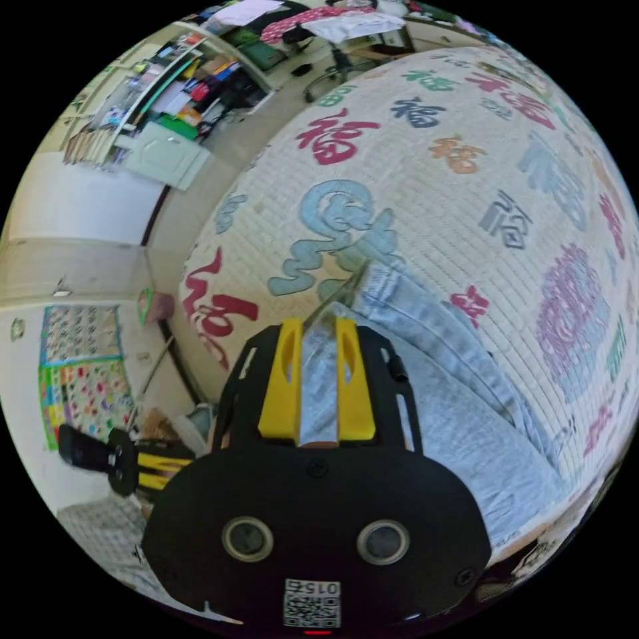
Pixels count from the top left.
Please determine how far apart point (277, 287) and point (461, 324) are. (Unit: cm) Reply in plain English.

19.9 cm or so.

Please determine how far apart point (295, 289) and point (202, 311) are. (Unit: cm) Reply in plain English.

17.2 cm or so.

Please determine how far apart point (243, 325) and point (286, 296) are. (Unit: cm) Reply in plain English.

7.5 cm or so.

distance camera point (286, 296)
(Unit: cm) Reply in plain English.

Close to 21.2 cm.

